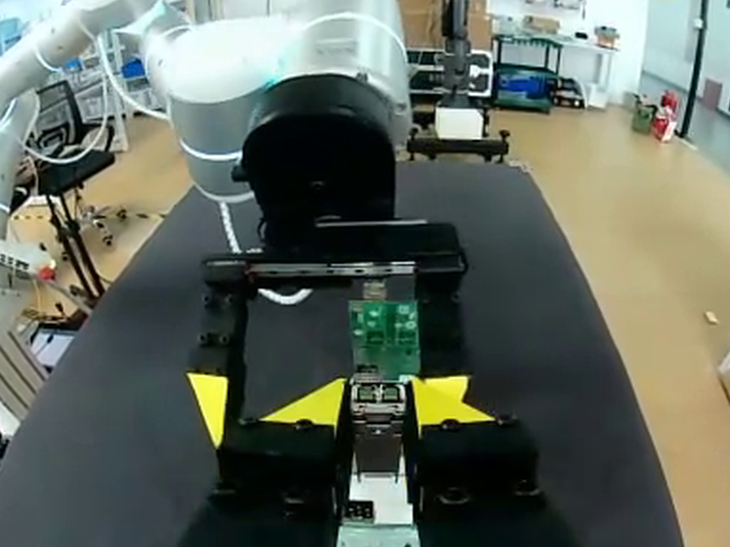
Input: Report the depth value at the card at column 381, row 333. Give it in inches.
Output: 11.4in
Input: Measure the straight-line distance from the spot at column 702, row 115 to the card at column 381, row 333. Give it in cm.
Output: 450.4cm
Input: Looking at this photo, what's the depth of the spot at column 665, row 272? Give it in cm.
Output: 154.3cm
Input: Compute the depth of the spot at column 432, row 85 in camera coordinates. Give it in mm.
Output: 3013mm
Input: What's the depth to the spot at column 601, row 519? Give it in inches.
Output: 10.0in
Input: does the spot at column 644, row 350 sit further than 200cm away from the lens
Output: nope
